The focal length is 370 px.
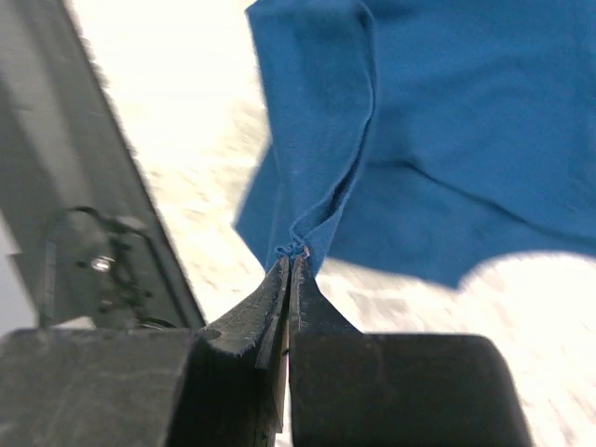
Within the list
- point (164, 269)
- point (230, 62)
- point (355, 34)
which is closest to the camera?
point (355, 34)

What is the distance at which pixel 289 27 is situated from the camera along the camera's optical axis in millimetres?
239

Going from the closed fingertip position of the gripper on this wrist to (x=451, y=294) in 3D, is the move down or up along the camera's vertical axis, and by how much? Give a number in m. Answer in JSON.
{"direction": "down", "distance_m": 0.041}

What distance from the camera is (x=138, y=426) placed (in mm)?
29

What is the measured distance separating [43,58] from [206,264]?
0.632 feet

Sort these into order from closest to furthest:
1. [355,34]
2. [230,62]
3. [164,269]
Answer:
1. [355,34]
2. [230,62]
3. [164,269]

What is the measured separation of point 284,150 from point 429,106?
126 millimetres

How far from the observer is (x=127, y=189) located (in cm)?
28.1

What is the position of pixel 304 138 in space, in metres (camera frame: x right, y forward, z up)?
(-0.001, 0.211, 0.048)

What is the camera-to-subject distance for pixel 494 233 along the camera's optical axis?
11.05 inches

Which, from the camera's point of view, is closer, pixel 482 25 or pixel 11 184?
pixel 482 25

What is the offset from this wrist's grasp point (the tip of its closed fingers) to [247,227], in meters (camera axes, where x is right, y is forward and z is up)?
(-0.038, 0.126, 0.014)

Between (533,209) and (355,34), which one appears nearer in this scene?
(355,34)

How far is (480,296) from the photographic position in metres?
0.296

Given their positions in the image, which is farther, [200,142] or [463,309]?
[463,309]

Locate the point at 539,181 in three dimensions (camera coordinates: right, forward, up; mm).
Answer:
(176, 271, 30)

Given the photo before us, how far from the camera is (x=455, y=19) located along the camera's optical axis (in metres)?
0.252

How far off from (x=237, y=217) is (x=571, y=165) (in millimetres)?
252

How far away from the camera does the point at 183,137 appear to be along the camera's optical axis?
27.5 centimetres

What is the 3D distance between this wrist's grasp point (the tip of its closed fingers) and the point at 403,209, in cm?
15.5

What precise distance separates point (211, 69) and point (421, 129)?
0.523ft

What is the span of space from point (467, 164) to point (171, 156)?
221 mm

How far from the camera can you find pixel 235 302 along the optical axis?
0.297 m

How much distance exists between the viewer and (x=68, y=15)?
0.856 feet

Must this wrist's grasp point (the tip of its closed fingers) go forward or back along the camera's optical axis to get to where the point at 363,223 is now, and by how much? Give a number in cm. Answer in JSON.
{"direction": "forward", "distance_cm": 13.4}

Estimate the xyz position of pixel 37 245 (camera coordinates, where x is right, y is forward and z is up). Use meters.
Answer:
(-0.212, 0.286, -0.019)

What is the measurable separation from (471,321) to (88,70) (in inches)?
14.04
